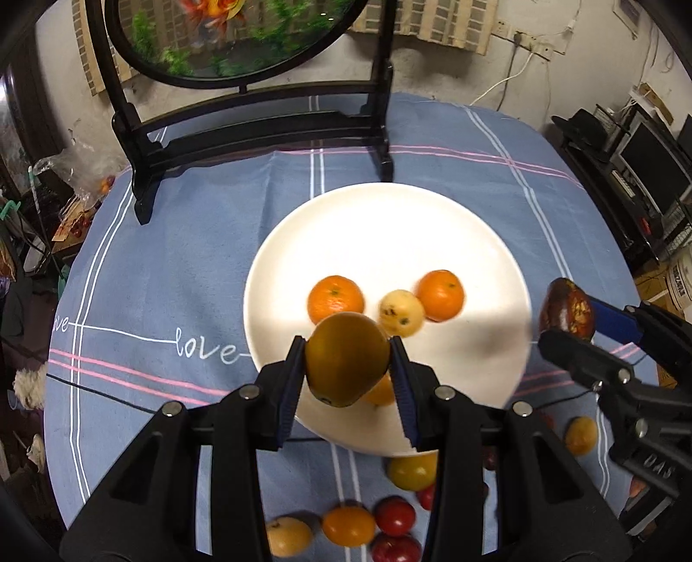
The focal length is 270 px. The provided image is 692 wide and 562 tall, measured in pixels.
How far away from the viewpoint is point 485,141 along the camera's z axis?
36.8 centimetres

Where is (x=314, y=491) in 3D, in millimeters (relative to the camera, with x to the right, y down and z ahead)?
(-24, 171, 156)

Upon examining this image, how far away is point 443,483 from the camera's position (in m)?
0.043

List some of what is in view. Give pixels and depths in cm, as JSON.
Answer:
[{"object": "white plate", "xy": [389, 225], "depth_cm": 26.8}, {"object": "pale spotted fruit", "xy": [402, 312], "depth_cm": 19.5}, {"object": "black stand", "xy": [260, 125], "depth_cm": 29.4}, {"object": "large yellow-orange fruit", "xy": [346, 359], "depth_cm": 9.8}]

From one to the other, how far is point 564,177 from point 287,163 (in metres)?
0.492

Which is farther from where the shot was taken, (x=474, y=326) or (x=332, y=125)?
(x=332, y=125)

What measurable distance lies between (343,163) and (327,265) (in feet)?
0.552

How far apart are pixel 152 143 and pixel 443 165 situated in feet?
1.415

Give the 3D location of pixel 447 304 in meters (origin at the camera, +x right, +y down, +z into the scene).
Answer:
(0.083, 0.025, 0.204)

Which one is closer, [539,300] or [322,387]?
[322,387]

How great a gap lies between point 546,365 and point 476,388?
0.332 ft

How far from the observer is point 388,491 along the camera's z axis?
0.520ft

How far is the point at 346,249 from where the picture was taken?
10.14 inches

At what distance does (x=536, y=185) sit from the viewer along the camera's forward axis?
32.5 centimetres

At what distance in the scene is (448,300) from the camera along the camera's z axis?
0.667 ft

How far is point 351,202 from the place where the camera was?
0.874ft

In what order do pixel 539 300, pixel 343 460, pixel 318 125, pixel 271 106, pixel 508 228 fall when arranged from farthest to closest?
1. pixel 271 106
2. pixel 318 125
3. pixel 508 228
4. pixel 539 300
5. pixel 343 460

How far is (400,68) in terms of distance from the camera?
0.733m
